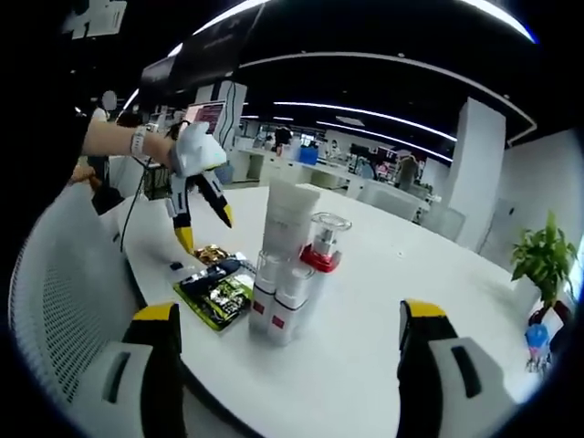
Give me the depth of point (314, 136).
The camera is 5.08 m from point (314, 136).
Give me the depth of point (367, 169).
The camera is 3.50 m from point (367, 169).
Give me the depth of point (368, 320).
The camera is 0.27 m from point (368, 320).
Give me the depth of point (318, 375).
The camera is 0.17 m from point (318, 375).
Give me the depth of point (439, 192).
The camera is 3.80 m from point (439, 192).
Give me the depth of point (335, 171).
The camera is 2.78 m from point (335, 171).
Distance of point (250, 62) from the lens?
Looks like 3.05 m.
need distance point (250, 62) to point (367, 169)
About 3.39 m, straight-line.
